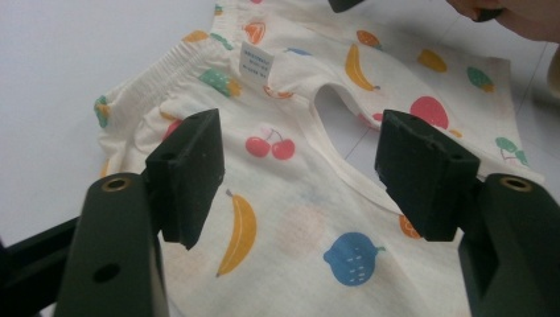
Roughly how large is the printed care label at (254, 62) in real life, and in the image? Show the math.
True size ≈ 2.3 cm
Endpoints: (250, 79), (258, 47)
Size in the image = √((258 - 250)² + (79 - 47)²) = 33 px
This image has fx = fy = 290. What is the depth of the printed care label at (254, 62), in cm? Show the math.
Depth = focal length · true size / size in the image = 290 · 2.3 / 33 = 20.2 cm
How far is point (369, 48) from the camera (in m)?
0.26
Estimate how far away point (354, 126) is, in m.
0.22
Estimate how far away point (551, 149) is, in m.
0.23
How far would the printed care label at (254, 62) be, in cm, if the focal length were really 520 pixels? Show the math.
Depth = focal length · true size / size in the image = 520 · 2.3 / 33 = 36.2 cm
